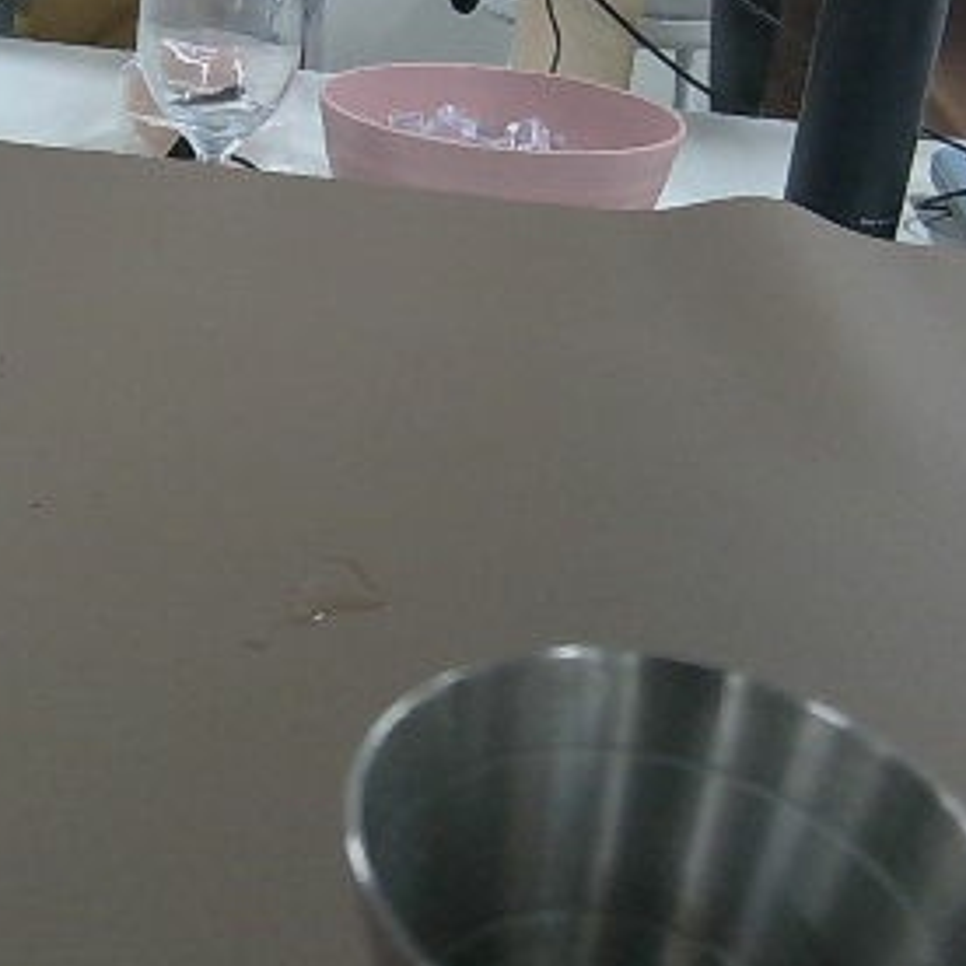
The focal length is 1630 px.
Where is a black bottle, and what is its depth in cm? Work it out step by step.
Pixel: (873, 57)
Edge pixels: (817, 36), (934, 60)
Size in pixels = √((934 − 817)² + (60 − 36)²) = 119 px
Real size ≈ 6.7 cm
Distance = focal length × real size ÷ size in pixels = 1630 × 6.7 ÷ 119 = 91.8 cm
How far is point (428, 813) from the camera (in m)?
0.133
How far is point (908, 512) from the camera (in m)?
0.434
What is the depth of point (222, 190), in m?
0.658
